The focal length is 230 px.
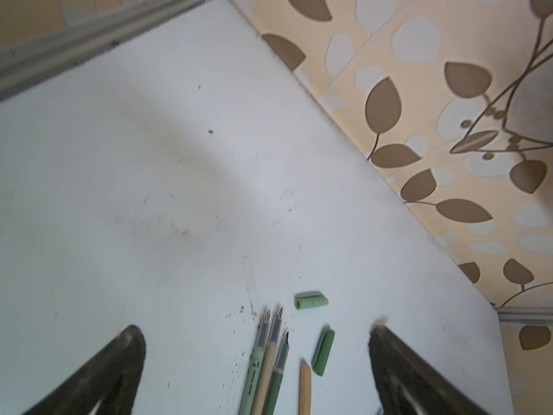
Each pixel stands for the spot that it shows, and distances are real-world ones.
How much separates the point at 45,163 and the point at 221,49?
320 millimetres

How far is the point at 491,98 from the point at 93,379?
2.039ft

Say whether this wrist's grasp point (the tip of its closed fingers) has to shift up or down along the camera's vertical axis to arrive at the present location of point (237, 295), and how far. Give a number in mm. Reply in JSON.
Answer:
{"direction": "down", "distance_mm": 50}

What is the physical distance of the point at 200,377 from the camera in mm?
230

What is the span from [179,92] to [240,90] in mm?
113

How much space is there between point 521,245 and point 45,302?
0.908 metres

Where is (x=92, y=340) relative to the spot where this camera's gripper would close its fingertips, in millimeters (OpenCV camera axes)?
(-152, 58, 93)

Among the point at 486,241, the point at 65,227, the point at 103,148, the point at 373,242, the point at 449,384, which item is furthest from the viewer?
the point at 486,241

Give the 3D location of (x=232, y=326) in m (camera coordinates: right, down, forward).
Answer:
(-0.052, 0.128, 0.264)

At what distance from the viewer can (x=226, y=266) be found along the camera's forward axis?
28.1cm

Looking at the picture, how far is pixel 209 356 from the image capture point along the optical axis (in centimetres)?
24.1

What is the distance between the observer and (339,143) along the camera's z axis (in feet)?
1.718

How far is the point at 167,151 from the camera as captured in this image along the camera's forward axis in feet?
0.915

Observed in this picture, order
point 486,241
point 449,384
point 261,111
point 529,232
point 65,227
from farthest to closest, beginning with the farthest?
point 486,241 → point 529,232 → point 261,111 → point 65,227 → point 449,384

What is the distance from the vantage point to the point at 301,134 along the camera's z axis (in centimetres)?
45.3

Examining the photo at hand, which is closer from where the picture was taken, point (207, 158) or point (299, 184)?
point (207, 158)

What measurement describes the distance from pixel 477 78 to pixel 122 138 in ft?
1.873

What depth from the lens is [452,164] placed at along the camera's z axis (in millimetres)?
548

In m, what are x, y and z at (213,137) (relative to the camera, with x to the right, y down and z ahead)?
(-0.092, -0.096, 0.329)

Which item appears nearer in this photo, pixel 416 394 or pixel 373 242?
pixel 416 394

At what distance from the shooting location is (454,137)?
0.509 metres

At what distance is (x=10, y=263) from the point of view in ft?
0.559

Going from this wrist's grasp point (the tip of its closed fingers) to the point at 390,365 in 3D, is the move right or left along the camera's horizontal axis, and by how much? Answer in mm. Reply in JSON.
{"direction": "right", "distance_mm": 47}

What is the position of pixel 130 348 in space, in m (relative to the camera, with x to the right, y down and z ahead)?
(-0.054, 0.049, 0.081)

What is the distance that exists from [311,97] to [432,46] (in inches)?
8.51

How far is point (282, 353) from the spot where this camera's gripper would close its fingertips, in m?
0.231

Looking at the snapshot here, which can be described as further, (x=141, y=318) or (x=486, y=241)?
(x=486, y=241)
